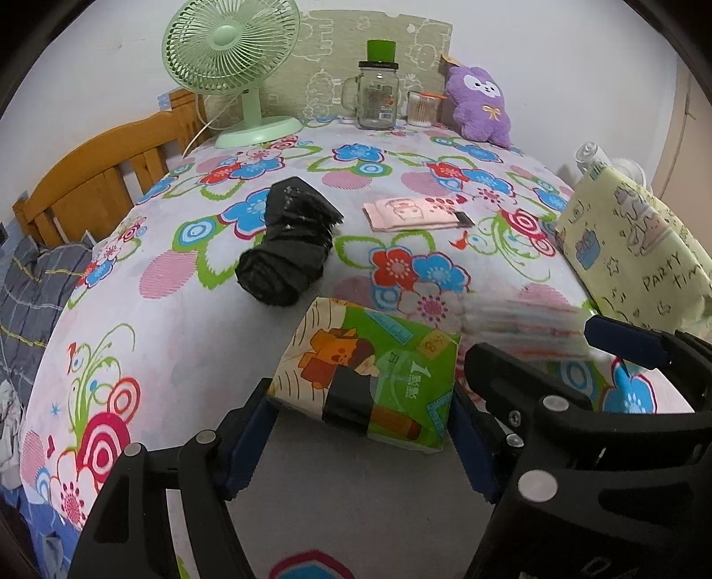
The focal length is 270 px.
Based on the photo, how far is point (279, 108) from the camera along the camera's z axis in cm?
47.0

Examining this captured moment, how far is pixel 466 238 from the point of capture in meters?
0.204

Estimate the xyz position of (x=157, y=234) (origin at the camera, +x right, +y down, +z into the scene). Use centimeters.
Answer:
(-19.9, -7.6, 21.0)

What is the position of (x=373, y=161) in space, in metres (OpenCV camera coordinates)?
(0.018, -0.187, 0.306)

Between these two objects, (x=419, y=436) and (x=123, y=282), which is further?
(x=123, y=282)

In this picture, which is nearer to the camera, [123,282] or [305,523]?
[305,523]

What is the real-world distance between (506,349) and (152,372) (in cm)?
20.3

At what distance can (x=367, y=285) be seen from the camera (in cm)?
16.9

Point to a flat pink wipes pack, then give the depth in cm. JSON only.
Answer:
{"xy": [416, 214], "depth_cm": 20.8}

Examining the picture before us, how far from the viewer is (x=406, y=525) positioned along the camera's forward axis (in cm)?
8.6

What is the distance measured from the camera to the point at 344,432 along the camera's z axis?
4.43 inches

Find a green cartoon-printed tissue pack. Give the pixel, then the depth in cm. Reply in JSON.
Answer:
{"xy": [369, 378], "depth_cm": 10.3}

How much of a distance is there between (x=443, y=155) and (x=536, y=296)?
28.1 cm

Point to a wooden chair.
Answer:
(102, 182)

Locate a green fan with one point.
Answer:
(236,67)

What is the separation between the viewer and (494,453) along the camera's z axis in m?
0.062

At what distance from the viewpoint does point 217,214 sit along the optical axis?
0.732 feet

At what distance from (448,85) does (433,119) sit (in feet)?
0.350

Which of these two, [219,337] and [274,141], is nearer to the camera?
[219,337]

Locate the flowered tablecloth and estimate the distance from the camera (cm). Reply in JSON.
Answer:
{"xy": [187, 320], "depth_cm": 14.8}

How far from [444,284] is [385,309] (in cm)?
4.6

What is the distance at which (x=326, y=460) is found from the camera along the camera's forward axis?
0.104 metres
